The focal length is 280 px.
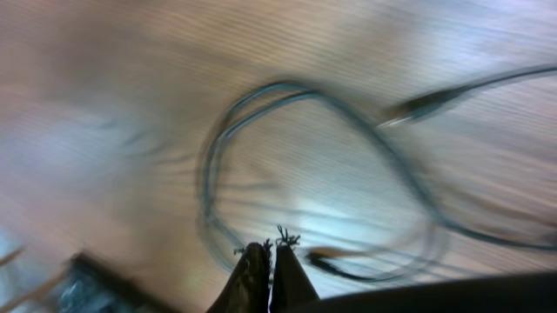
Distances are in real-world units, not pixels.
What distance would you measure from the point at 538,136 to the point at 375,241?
11.9 cm

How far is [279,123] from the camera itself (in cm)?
21.3

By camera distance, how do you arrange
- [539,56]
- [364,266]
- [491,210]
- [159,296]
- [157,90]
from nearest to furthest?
[539,56] → [491,210] → [364,266] → [157,90] → [159,296]

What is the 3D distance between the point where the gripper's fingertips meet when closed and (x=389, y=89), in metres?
0.13

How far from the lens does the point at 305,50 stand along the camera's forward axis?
0.19m

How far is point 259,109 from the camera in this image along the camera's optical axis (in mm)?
215

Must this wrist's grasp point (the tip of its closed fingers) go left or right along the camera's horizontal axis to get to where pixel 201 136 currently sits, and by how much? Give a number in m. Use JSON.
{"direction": "left", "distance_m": 0.064}

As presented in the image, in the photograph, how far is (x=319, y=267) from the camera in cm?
23.9

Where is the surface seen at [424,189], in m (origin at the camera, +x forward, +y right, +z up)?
(0.189, 0.099, -0.023)

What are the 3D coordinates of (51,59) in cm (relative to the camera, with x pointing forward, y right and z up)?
(28.3, -22.7, 9.7)

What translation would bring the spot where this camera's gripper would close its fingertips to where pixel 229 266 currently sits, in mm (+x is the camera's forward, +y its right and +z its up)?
(183, -46, -75)

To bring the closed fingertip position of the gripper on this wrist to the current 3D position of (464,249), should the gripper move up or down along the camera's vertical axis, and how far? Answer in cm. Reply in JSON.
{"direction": "down", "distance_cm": 3.0}

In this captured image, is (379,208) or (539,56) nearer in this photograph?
(539,56)

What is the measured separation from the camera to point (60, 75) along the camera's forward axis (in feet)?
0.94

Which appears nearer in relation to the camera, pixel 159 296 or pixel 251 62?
pixel 251 62

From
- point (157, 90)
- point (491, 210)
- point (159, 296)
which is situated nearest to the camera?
point (491, 210)

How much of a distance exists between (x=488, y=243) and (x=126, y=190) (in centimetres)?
32.2

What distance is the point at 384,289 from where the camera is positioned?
223mm

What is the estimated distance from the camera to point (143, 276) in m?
0.34

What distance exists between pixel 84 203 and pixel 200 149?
0.640ft

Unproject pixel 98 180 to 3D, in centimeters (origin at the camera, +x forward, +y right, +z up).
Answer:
(31.3, -19.8, -2.8)

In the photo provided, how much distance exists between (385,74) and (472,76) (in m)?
0.05

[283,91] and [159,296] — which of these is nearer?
[283,91]

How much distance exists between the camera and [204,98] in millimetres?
231

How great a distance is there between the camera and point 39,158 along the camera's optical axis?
0.34 metres

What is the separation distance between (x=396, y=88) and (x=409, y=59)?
1.8 centimetres

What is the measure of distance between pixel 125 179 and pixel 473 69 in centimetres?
31.2
